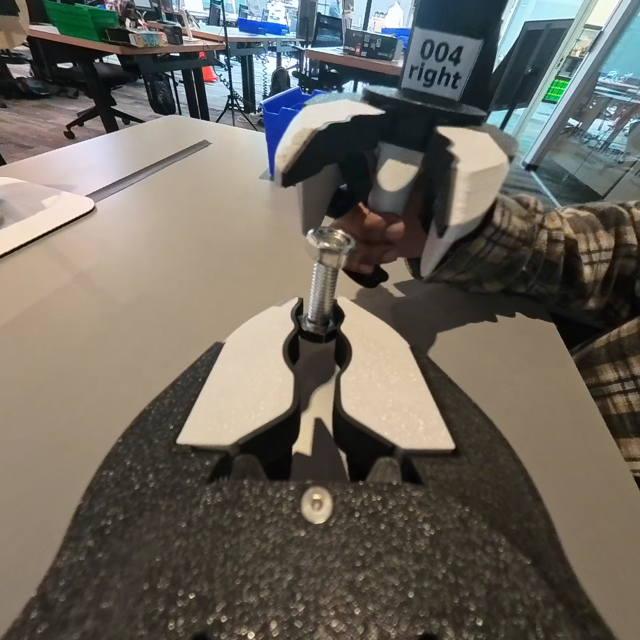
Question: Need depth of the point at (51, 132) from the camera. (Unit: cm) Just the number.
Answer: 238.3

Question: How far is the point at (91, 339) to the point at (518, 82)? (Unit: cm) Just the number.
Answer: 191.9

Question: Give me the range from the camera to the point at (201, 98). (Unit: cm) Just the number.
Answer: 272.1

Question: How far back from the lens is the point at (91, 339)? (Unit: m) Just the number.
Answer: 0.215

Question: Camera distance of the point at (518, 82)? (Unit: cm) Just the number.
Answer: 127.1

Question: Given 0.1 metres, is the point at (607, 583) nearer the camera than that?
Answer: no

